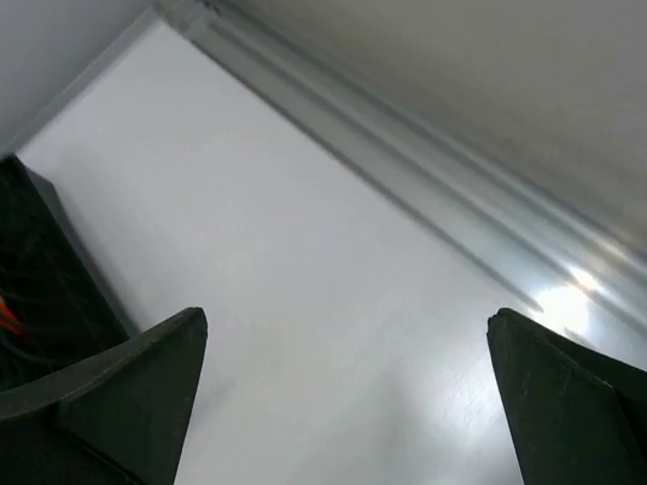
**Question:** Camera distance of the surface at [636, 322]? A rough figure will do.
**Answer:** 28 centimetres

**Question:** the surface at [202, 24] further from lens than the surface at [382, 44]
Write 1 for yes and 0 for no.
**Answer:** 1

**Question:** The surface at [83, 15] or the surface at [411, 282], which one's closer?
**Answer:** The surface at [411, 282]

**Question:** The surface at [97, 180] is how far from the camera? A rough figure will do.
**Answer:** 47 centimetres

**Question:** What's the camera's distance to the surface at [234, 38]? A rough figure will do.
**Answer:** 52 centimetres

